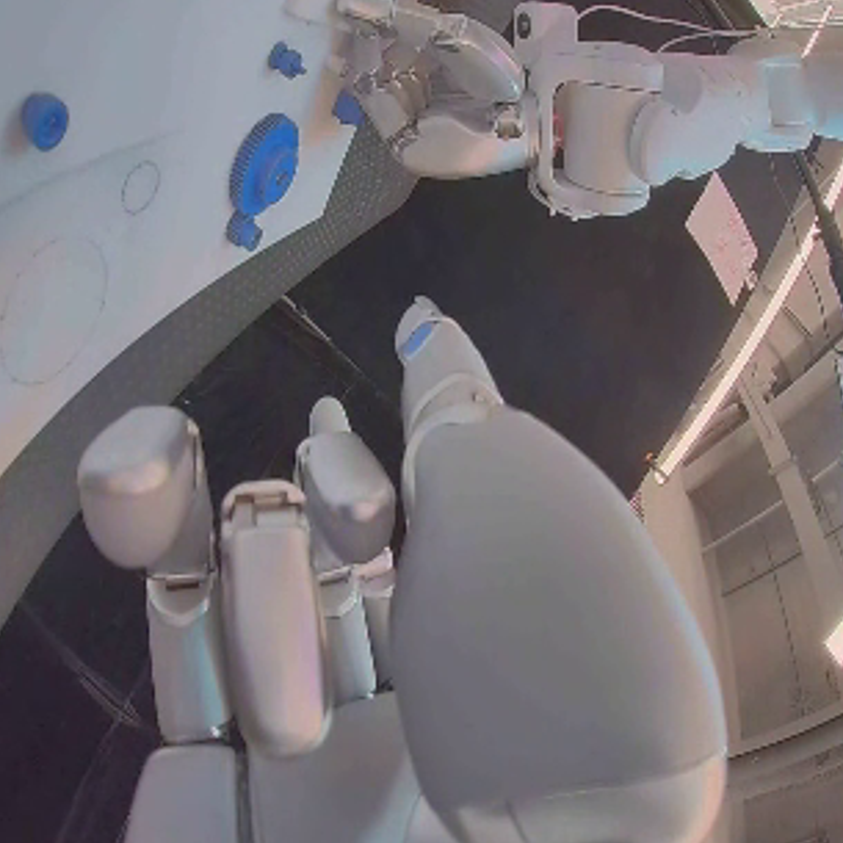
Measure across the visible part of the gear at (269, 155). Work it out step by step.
True size ≈ 5.8 cm
Edges: (242, 211), (288, 119)
Size in pixels = √((288 - 242)² + (211 - 119)²) = 103 px
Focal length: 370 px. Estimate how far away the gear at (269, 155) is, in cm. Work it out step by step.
Depth = focal length × true size / size in pixels = 370 × 5.8 / 103 = 20.8 cm
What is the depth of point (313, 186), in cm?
31.3
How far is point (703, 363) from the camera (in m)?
1.077
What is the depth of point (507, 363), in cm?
108.3
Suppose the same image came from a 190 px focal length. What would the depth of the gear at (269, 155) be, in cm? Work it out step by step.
Depth = focal length × true size / size in pixels = 190 × 5.8 / 103 = 10.7 cm
